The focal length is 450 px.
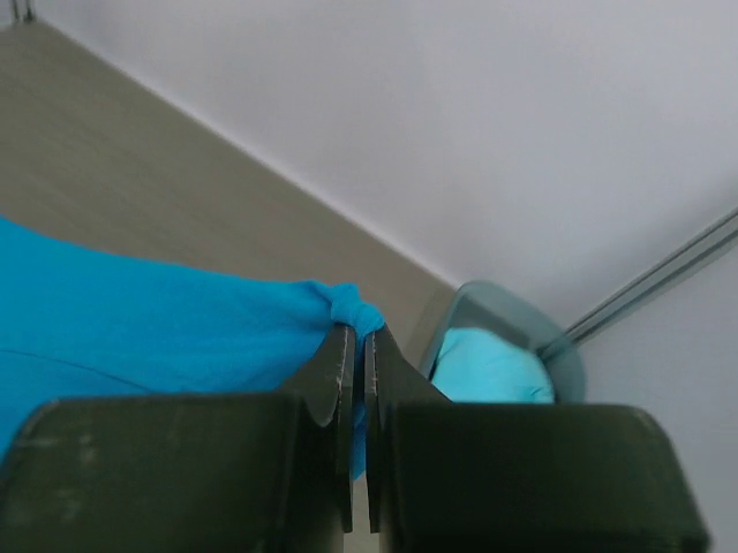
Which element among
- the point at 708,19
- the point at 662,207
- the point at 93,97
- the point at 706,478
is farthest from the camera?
the point at 93,97

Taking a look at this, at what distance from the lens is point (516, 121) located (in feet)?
2.08

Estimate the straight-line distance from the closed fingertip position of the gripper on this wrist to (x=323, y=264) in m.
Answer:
0.61

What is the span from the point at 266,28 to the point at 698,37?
0.57 metres

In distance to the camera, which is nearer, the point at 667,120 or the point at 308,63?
the point at 667,120

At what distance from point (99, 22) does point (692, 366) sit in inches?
42.28

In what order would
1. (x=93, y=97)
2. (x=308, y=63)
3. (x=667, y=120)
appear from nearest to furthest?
(x=667, y=120) → (x=308, y=63) → (x=93, y=97)

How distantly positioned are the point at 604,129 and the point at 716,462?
40.9 cm

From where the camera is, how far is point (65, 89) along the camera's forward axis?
0.76 m

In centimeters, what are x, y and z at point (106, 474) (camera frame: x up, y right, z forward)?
(-1.4, -1.9, 3.2)

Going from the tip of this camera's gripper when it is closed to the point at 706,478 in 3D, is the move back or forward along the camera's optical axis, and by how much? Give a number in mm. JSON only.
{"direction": "forward", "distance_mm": 281}

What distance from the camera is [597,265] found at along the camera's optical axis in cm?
72.1

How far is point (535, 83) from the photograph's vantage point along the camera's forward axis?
1.944 feet

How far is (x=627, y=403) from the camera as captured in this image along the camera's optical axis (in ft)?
1.94

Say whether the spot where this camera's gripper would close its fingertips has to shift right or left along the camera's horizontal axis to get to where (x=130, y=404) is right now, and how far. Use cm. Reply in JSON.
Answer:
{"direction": "left", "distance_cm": 1.6}

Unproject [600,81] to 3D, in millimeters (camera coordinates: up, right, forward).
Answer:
(245, 288, 561)

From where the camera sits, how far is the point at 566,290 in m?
0.77

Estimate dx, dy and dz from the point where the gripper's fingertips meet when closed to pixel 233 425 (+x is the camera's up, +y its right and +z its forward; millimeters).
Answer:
(7, -7, -116)

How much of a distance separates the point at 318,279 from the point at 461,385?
0.901 ft

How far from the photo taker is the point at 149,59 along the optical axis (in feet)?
2.67

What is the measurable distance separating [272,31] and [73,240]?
422mm

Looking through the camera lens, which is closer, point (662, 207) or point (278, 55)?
point (662, 207)

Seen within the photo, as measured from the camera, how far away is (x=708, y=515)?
1.342 feet

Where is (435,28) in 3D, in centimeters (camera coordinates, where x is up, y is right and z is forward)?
(33.2, 8.6, 60.0)

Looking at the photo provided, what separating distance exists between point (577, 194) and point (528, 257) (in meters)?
0.14

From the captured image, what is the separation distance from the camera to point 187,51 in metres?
0.77

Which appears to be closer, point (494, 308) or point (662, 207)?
point (662, 207)
